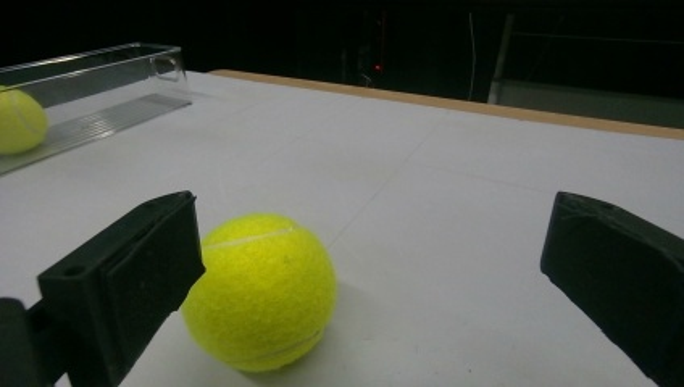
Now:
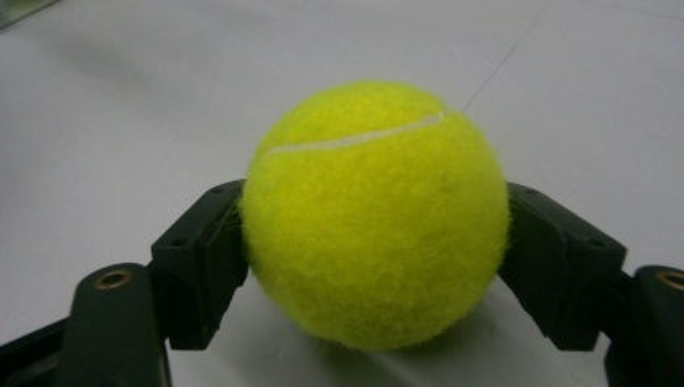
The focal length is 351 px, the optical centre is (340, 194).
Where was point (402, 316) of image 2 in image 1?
[265, 332]
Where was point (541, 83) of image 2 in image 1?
[392, 214]
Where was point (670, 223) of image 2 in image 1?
[458, 295]
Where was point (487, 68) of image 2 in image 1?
[360, 206]
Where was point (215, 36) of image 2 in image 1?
[171, 185]
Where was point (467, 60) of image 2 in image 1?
[347, 201]
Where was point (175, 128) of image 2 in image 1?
hidden
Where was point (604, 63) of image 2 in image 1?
[430, 202]
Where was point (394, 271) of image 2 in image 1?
[258, 302]
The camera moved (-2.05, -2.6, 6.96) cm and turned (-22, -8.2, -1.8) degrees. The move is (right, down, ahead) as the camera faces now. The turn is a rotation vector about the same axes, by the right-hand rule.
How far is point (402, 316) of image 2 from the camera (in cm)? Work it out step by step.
Same point in image 1: (265, 332)
Lens distortion: small
Without the rotation = (265, 332) rotated by (22, 8.2, 1.8) degrees = (318, 188)
Shift in y = 188 − 316 = -128 px
Pixels from centre = 188 − 194 = -6 px
Depth = (focal length × move down − pixels from centre × move ahead) / shift = (351 × (-2.6) − (-6) × 6.96) / (-128) = (-912.6 − (-41.76)) / (-128) = -870.84 / (-128) = 6.8 cm
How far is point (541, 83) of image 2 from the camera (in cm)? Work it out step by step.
Same point in image 1: (392, 214)
Lens distortion: small
Without the rotation = (392, 214) rotated by (22, 8.2, 1.8) degrees = (451, 76)
Shift in x = 451 − 541 = -90 px
Pixels from centre = 451 − 340 = 111 px
Depth = (focal length × move right − pixels from centre × move ahead) / shift = (351 × (-2.05) − 111 × 6.96) / (-90) = (-719.55 − 772.56) / (-90) = -1492.11 / (-90) = 16.6 cm
